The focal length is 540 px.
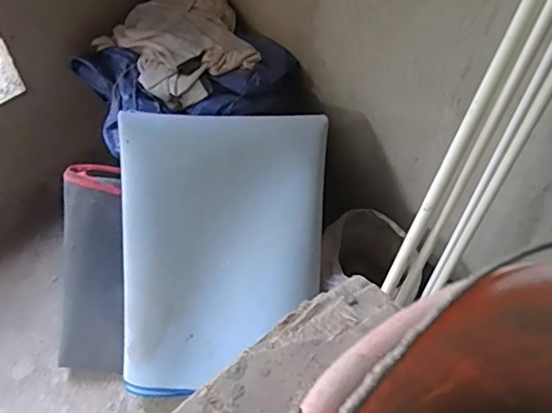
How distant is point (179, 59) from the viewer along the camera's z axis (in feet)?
3.971

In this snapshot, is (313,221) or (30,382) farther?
(30,382)

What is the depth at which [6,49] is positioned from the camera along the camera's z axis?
1.258 metres

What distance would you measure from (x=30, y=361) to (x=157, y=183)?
610mm

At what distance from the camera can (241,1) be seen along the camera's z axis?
52.03 inches

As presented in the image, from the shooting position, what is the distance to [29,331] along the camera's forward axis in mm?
1399

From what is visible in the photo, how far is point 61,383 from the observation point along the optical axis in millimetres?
1323

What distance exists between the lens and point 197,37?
1252 mm

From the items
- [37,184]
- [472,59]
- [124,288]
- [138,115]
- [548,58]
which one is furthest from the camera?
[37,184]

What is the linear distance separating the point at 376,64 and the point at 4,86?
2.972 ft

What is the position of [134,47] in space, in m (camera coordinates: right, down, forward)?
(-0.332, -0.373, 1.265)

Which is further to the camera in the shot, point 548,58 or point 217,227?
point 217,227

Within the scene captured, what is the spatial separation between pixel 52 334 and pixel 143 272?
14.73 inches

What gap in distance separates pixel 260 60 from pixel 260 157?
0.240 m

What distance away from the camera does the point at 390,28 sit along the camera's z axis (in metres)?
1.010

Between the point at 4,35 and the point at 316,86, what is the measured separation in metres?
0.738

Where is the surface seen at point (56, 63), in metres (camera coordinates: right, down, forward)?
(-0.555, -0.361, 1.356)

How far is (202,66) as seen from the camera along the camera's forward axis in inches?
47.65

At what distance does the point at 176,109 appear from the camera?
47.60 inches

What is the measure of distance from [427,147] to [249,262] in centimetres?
45.7

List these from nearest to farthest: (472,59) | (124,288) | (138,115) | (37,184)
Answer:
(472,59)
(138,115)
(124,288)
(37,184)

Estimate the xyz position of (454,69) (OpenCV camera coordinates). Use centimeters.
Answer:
(31.3, -24.0, 94.2)

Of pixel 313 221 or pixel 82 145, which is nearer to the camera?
pixel 313 221
